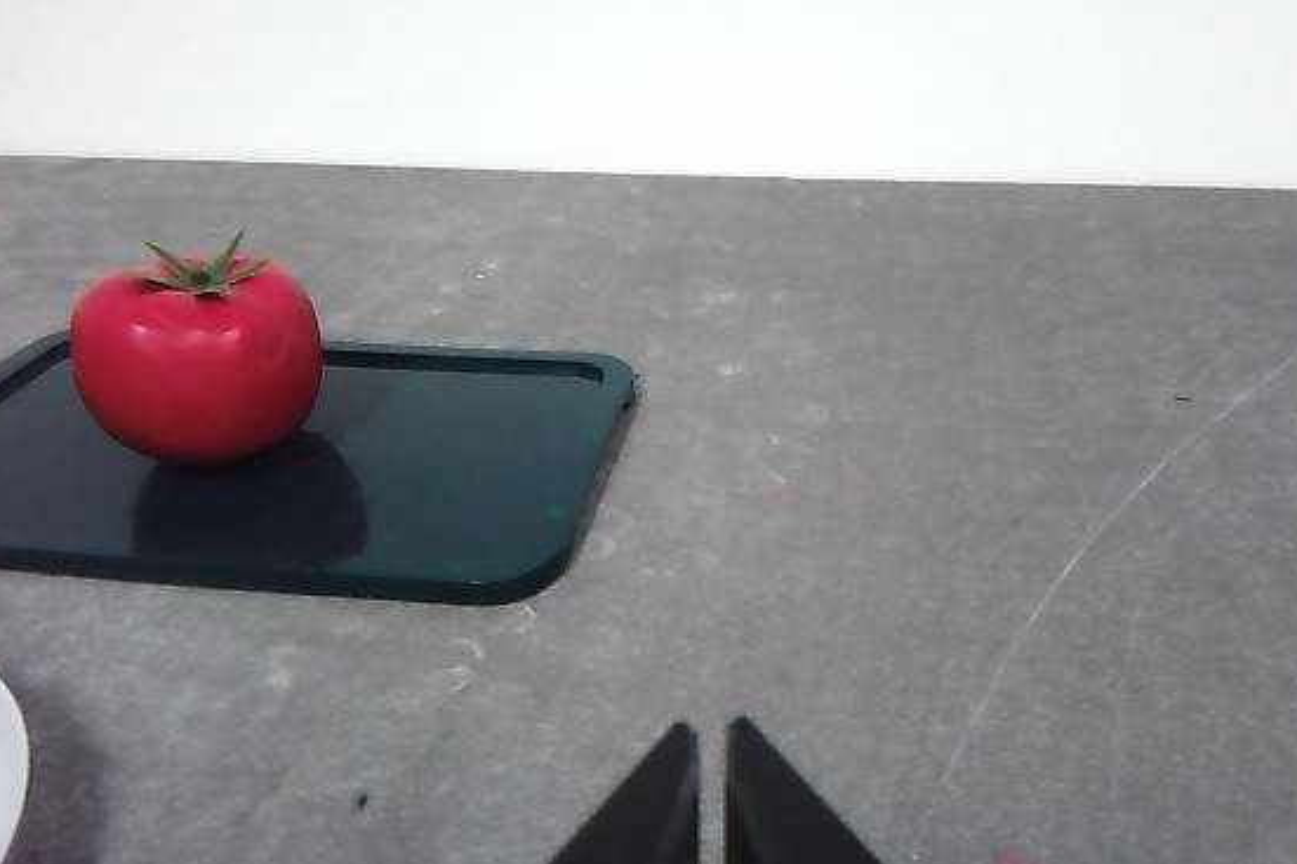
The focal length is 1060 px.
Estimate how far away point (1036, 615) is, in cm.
32.1
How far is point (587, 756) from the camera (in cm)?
27.4
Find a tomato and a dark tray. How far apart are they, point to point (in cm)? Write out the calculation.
Tomato: at (194, 351), depth ≈ 35.3 cm
Dark tray: at (439, 479), depth ≈ 38.2 cm
Offset in the image plane ≈ 8.4 cm
Depth offset = 38.2 − 35.3 = 2.9 cm
Total distance = √(offset in the image plane² + depth offset²) = √(8.4² + 2.9²) = 8.9 cm
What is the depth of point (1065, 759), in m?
0.273
